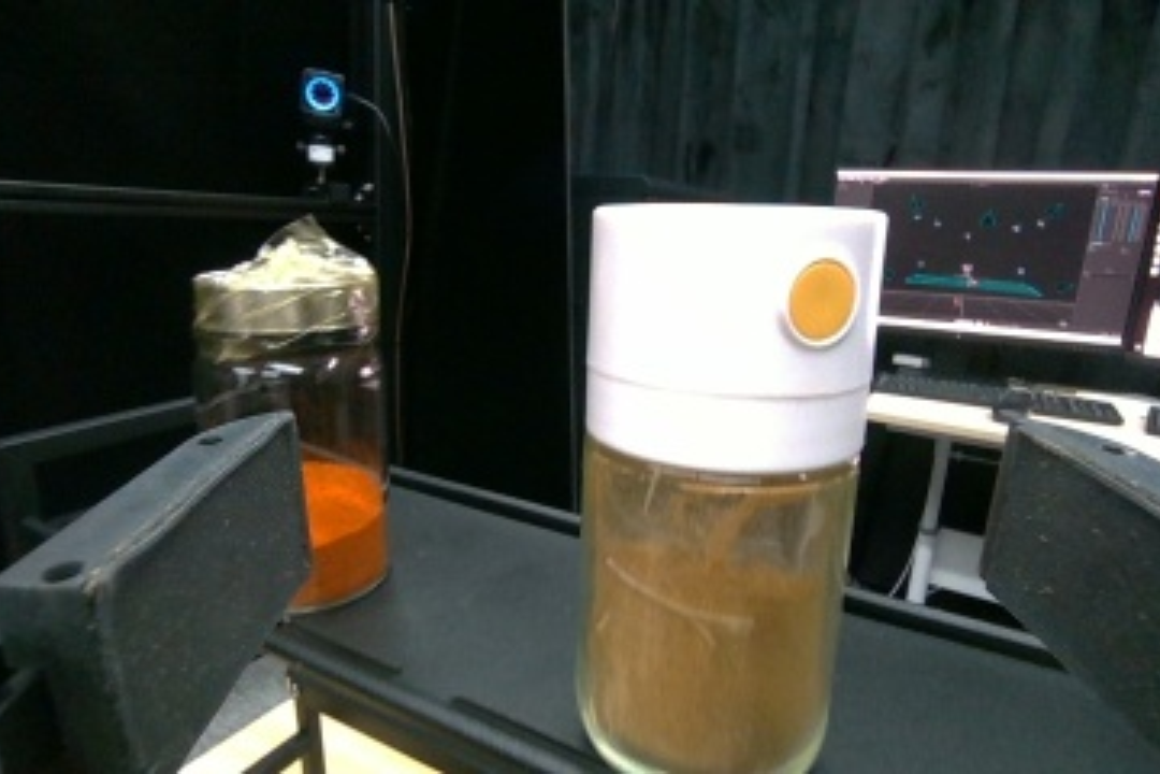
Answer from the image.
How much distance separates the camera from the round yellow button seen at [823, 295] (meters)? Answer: approx. 0.123m
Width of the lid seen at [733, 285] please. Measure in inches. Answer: approx. 2.1in
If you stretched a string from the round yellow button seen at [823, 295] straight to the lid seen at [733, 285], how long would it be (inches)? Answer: approx. 0.7in
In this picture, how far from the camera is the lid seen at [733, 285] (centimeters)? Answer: approx. 12.0cm
